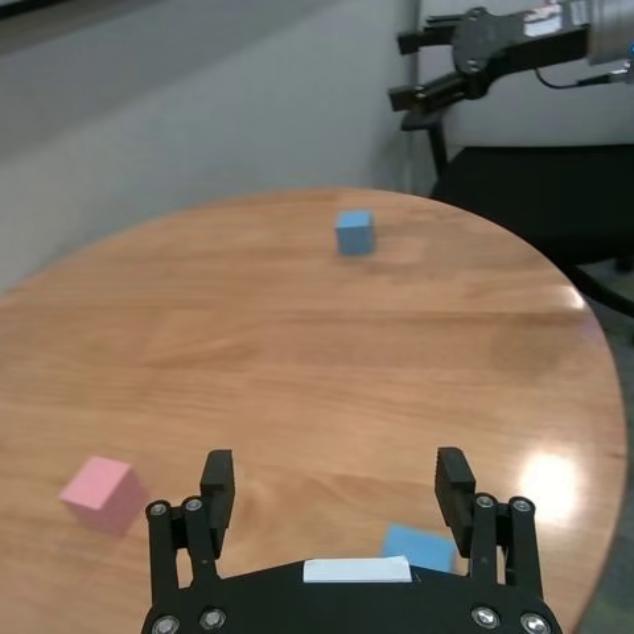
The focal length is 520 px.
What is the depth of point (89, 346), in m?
0.454
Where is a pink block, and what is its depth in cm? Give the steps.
Location: (106, 495)
Edge pixels: (80, 471), (134, 517)
Apparent span = sqrt((134 - 80)**2 + (517 - 471)**2) = 71 px
Real span ~ 4.1 cm
Depth = focal length * real span / apparent span = 520 * 4.1 / 71 = 30.0 cm
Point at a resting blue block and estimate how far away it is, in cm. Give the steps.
Location: (355, 231)
Edge pixels: (355, 210), (355, 254)
Apparent span = 254 - 210 = 44 px
Real span ~ 3.9 cm
Depth = focal length * real span / apparent span = 520 * 3.9 / 44 = 46.1 cm
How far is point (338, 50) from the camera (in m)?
1.060
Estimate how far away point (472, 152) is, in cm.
138.8
